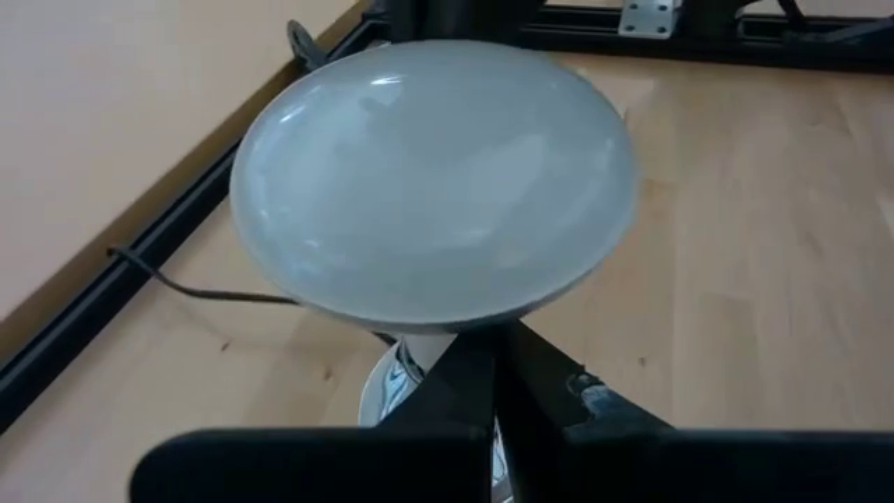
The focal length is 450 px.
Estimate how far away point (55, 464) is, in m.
0.228
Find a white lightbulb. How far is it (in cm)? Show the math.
Location: (433, 183)
Edge pixels: (240, 234), (627, 137)
Span in the image = √((627 − 240)² + (234 − 137)²) = 399 px
Real span ≈ 9.1 cm
Depth = focal length × real span ÷ span in the image = 450 × 9.1 ÷ 399 = 10.3 cm
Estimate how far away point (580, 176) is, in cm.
9.9
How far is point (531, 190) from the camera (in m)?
0.098
